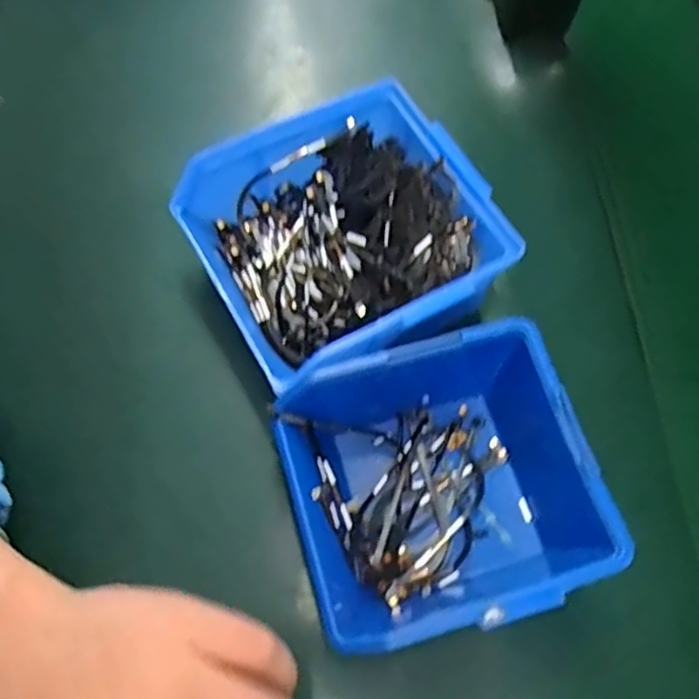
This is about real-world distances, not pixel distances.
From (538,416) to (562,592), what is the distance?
0.095 meters

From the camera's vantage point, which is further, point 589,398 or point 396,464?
point 589,398

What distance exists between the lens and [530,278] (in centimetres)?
38.1

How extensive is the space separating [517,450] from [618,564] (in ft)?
0.274

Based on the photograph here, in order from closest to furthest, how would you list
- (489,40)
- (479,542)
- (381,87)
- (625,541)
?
(625,541)
(479,542)
(381,87)
(489,40)

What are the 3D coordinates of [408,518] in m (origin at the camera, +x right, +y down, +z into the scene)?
(0.029, 0.083, 0.323)

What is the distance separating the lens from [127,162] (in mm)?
814

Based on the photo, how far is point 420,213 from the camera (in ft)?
1.089

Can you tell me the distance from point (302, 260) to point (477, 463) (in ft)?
0.453

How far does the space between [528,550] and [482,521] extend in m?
0.026

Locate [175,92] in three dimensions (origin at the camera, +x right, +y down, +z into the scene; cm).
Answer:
(-21.6, -31.9, 81.9)

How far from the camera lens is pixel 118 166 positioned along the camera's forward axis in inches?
31.51

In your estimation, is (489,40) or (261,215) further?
(489,40)

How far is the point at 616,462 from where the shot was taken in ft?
1.176

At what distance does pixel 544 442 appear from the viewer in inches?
12.89

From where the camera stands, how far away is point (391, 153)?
33.9cm

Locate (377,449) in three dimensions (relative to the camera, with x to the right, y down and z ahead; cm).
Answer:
(1.5, 5.1, 33.8)

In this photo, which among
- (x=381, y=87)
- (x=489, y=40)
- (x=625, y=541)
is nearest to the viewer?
(x=625, y=541)

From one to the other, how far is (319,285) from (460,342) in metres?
0.087

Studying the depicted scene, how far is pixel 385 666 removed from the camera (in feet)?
1.106

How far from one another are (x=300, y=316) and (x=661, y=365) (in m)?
0.202

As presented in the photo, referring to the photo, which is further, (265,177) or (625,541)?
(265,177)

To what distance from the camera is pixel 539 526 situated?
0.325 m
